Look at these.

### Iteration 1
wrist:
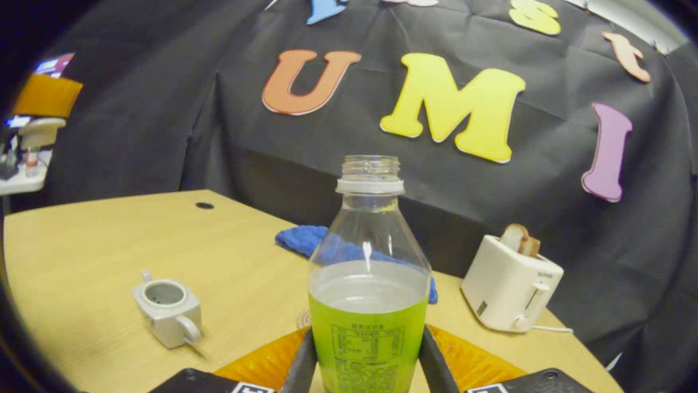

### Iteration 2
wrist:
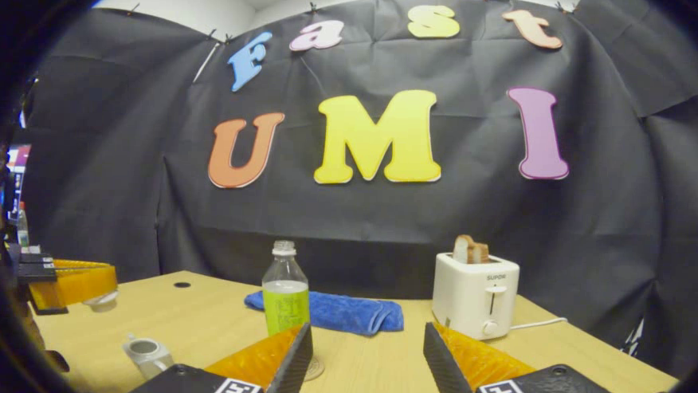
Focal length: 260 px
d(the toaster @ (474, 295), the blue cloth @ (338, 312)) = 26.9 cm.
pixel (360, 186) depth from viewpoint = 65.7 cm.
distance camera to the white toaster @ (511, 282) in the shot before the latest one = 33.4 cm.
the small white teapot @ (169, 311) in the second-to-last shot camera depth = 16.9 cm.
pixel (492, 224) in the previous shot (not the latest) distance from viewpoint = 53.1 cm.
